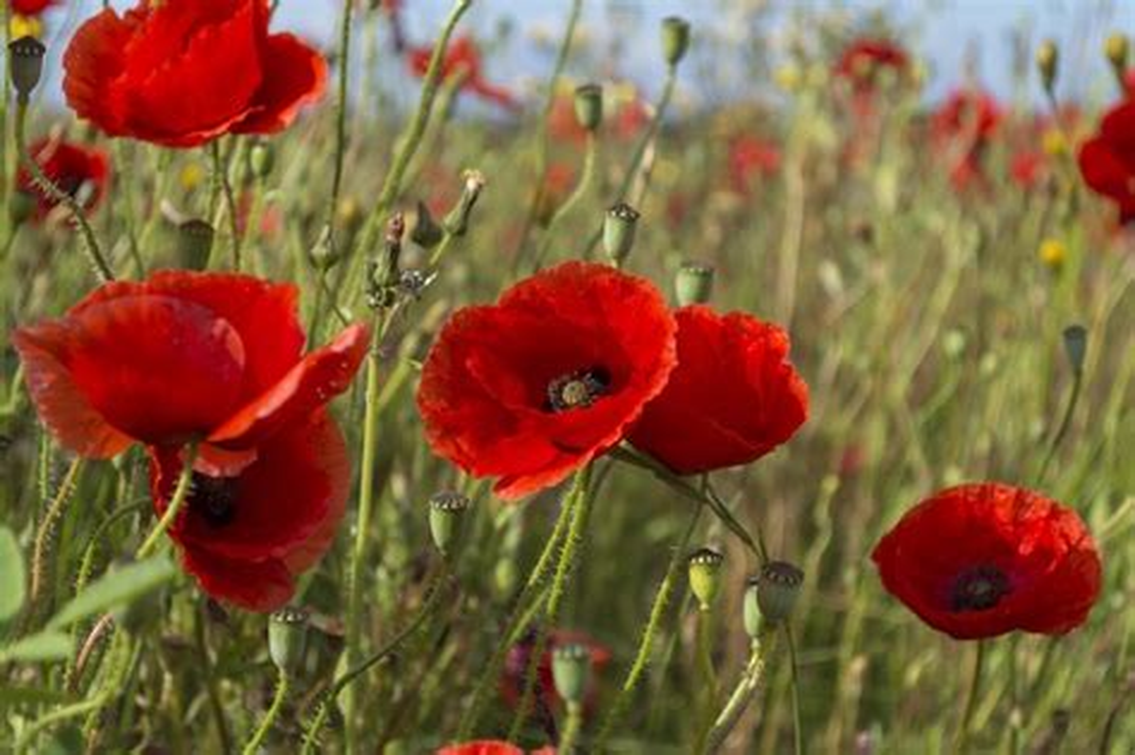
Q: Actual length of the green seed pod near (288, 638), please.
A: roughly 0.017 m
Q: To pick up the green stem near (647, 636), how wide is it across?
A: roughly 0.003 m
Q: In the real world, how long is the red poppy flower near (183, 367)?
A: roughly 0.082 m
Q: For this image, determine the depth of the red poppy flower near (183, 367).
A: roughly 0.698 m
